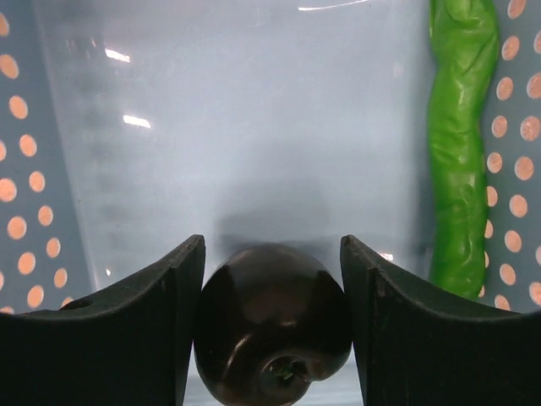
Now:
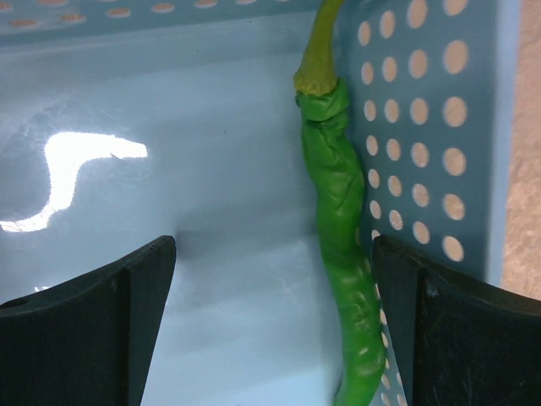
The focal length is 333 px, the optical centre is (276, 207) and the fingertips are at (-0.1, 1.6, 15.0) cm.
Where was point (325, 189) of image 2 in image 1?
[451, 52]
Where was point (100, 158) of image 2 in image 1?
out of view
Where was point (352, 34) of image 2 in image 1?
out of view
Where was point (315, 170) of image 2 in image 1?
[441, 34]
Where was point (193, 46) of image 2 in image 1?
out of view
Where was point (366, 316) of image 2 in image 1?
[471, 214]
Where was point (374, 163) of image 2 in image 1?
[513, 29]
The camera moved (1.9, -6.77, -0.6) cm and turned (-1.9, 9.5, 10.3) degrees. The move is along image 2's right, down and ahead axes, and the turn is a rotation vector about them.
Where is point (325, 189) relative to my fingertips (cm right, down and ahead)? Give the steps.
In image 1: (451, 52)
Lens distortion: small
Corrected for the turn = (451, 52) rotated by (1.9, -9.5, -10.3) degrees = (359, 26)
Parallax in y = 26 - 189 = -163 px
Pixels from centre = 26 - 207 = -181 px
Depth = (focal length * move down - pixels from centre * move ahead) / parallax = (333 * (-6.77) - (-181) * (-0.6)) / (-163) = (-2254.41 - 108.6) / (-163) = -2363.01 / (-163) = 14.5 cm
Right of the camera = (x - centre x) * depth / focal length = (325 - 276) * 14.5 / 333 = 2.1 cm
Down from the camera = (y - centre y) * depth / focal length = (189 - 207) * 14.5 / 333 = -0.8 cm
Offset = (right, down, depth) - fingertips = (2.1, -0.8, 14.5) - (-0.1, 1.6, 15.0) = (2.2, -2.4, -0.5) cm
If I closed now, would that point be between the fingertips? no
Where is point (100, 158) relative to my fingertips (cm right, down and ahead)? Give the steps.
In image 1: out of view, so can't triangulate
Depth: about 14.0 cm
Right of the camera = (x - centre x) * depth / focal length = (100 - 276) * 14.0 / 333 = -7.4 cm
Down from the camera = (y - centre y) * depth / focal length = (158 - 207) * 14.0 / 333 = -2.1 cm
Offset = (right, down, depth) - fingertips = (-7.4, -2.1, 14.0) - (-0.1, 1.6, 15.0) = (-7.3, -3.7, -1.0) cm
If I closed now, would that point be between the fingertips? no
